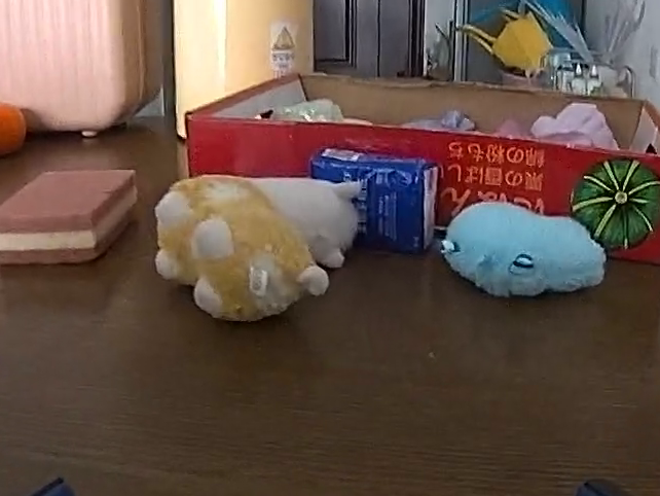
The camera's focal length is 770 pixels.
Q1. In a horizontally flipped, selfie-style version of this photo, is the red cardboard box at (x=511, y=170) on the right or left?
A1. left

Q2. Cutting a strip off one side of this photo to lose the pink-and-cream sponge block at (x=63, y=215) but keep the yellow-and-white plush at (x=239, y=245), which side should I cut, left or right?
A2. left

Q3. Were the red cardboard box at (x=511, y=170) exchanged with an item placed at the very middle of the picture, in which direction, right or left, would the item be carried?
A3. right

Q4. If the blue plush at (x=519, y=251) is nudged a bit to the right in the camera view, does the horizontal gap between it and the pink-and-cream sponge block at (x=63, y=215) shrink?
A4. no

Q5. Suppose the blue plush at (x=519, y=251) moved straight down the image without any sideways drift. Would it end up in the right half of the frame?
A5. yes

